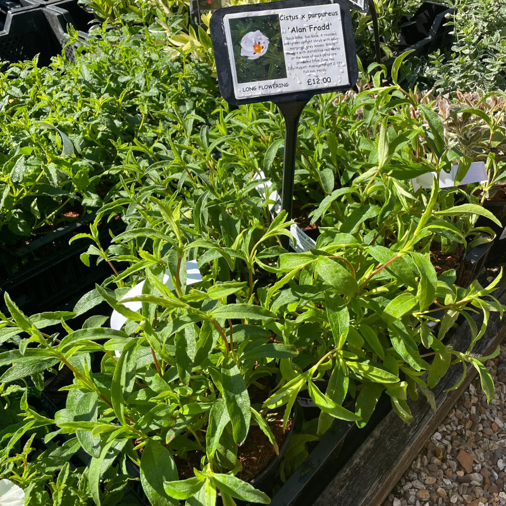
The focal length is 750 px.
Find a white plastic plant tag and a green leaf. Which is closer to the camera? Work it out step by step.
White plastic plant tag: at (138, 291), depth: about 62.1 cm
Green leaf: at (123, 379), depth: about 54.3 cm
Depths: 54.3 < 62.1
Answer: green leaf
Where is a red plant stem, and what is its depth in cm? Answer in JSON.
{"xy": [377, 272], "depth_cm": 63.1}
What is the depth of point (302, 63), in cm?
65.0
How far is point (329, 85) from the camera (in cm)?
65.6
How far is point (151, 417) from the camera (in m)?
0.581
